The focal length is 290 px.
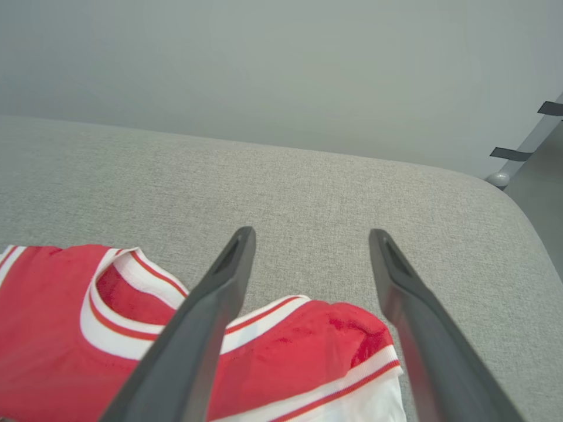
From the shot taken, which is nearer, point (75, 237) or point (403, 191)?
point (75, 237)

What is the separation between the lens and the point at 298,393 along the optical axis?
6.25 inches

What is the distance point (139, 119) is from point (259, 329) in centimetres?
54.2

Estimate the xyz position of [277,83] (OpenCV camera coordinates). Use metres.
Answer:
(-0.006, -0.201, 0.453)

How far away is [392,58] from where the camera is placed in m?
0.387

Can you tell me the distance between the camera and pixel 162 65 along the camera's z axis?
1.549 feet

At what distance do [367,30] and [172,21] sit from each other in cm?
27.4

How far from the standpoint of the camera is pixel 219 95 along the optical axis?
1.619 ft

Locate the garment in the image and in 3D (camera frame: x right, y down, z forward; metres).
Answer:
(44, 328), at (-0.146, 0.073, 0.183)

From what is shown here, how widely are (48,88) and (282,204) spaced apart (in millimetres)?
581

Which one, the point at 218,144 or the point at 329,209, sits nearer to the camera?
the point at 329,209

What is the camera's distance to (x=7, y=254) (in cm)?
22.3

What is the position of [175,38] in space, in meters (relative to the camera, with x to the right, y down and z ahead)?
(-0.158, -0.256, 0.433)

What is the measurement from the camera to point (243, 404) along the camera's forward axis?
0.502 feet

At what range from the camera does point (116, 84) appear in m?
0.521

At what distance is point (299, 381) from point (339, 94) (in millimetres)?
408

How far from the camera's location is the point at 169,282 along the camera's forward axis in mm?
212

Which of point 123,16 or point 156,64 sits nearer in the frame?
point 123,16
